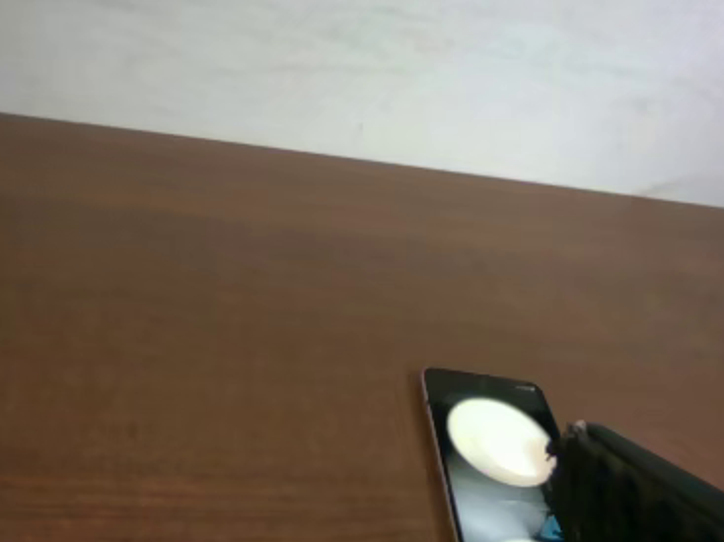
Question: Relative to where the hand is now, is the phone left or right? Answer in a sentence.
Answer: To bring the tool in line with the phone, nudge it right.

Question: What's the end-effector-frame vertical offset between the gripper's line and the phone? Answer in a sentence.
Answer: The up/down move of the end effector in its own frame that lines it up with the phone is 18 centimeters down.

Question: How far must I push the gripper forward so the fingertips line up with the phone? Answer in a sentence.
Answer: Projected onto the approach axis, the distance from the fingertips to the phone comes to 14 centimeters.

